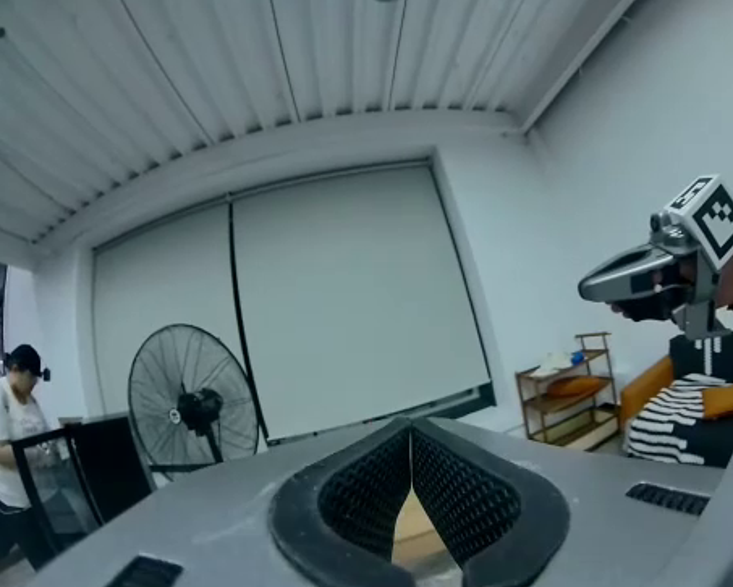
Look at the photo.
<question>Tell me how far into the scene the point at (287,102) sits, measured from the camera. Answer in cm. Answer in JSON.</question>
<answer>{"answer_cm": 150.4}</answer>
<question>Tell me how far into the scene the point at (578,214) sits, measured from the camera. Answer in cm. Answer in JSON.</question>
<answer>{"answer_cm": 155.8}</answer>
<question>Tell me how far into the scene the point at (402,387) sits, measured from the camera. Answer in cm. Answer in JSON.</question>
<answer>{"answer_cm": 168.1}</answer>
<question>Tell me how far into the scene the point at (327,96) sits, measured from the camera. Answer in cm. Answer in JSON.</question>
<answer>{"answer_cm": 153.0}</answer>
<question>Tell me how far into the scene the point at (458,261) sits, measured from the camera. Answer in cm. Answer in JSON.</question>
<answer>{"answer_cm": 184.5}</answer>
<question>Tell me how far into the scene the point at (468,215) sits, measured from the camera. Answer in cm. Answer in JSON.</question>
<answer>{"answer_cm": 169.6}</answer>
